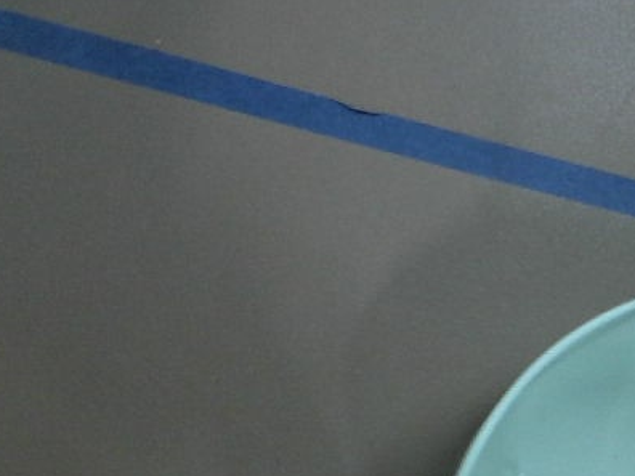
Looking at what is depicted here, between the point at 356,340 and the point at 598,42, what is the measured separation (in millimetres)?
103

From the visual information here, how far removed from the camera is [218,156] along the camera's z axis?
18.6 cm

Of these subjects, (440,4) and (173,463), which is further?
(440,4)

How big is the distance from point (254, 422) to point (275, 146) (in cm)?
6.7

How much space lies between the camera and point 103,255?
0.182m

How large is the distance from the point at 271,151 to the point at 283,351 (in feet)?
0.162

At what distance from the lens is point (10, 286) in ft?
0.591

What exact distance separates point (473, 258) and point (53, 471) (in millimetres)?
110

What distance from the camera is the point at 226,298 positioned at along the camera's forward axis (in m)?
0.181

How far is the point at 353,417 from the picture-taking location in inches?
6.99

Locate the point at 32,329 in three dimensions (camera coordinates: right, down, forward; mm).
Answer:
(-65, 21, 179)

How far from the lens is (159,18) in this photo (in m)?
0.191

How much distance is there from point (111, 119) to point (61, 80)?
0.60 inches

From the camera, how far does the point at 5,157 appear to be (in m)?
0.185

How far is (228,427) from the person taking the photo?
0.177 m

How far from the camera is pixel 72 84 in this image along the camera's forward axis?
18.8 cm

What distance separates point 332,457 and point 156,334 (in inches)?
1.99

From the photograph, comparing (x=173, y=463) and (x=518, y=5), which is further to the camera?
(x=518, y=5)

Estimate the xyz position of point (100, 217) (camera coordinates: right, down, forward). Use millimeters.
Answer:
(-51, -5, 183)

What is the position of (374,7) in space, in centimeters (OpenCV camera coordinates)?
(1.5, -6.1, 19.4)
